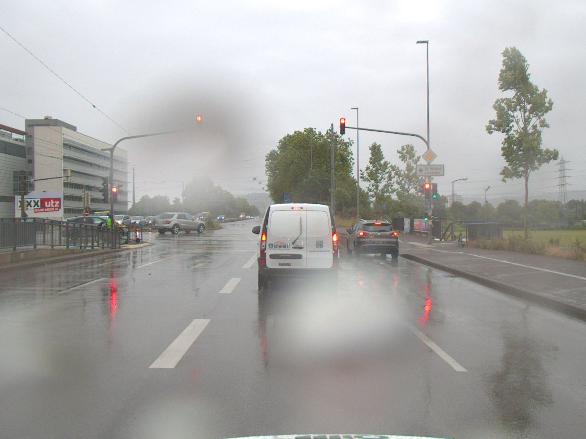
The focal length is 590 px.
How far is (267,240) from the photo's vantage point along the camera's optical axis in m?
12.3

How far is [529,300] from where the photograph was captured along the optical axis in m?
11.0

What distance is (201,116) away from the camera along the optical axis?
31.6 m

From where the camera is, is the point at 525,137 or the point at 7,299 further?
the point at 525,137

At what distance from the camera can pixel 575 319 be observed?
9.11m

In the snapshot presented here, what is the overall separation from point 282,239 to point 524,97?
17313mm

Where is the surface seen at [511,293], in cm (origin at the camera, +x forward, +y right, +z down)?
(1227, 459, 148)

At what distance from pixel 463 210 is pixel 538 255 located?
11.6 meters

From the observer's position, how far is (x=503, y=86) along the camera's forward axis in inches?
1015

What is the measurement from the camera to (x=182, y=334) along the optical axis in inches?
305

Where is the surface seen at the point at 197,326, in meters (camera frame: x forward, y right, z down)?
(8.31, -1.33, 1.43)

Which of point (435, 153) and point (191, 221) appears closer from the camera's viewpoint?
point (435, 153)

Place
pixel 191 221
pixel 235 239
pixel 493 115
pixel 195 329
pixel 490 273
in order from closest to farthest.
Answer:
pixel 195 329
pixel 235 239
pixel 490 273
pixel 493 115
pixel 191 221

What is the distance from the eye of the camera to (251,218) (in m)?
12.3

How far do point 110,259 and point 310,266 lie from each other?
17.6 metres

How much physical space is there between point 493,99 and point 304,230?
2201cm

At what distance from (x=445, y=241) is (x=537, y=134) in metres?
8.70

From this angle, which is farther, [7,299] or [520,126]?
[520,126]

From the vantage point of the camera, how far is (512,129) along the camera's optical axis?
25454 millimetres

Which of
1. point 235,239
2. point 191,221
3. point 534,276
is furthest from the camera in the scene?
point 191,221

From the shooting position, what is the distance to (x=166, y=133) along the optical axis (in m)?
31.9

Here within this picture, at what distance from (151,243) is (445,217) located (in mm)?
16794

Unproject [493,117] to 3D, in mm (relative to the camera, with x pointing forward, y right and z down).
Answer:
(30749, 10547, -5126)
